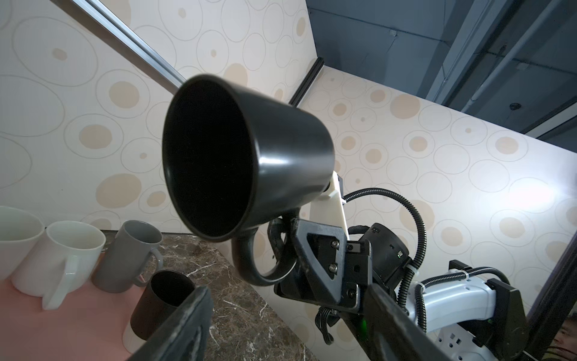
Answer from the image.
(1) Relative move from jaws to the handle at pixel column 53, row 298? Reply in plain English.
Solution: Go 0.340 m left, 0.190 m down and 0.134 m forward.
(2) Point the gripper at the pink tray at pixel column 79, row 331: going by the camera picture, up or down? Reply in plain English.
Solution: Head down to aim at the pink tray.
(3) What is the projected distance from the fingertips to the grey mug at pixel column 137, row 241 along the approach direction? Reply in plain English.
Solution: Approx. 0.246 m.
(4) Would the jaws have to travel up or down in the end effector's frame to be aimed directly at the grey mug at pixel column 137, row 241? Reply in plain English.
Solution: For pointing at the grey mug at pixel column 137, row 241, the required vertical shift in the gripper's frame is down.
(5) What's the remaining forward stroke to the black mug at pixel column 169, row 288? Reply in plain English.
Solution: Close to 0.207 m.
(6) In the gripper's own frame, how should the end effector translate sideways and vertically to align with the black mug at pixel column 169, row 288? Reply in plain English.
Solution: The sideways and vertical offset from the gripper's axis to the black mug at pixel column 169, row 288 is 0.227 m left and 0.270 m down.
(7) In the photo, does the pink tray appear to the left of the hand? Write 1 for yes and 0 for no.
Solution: 1
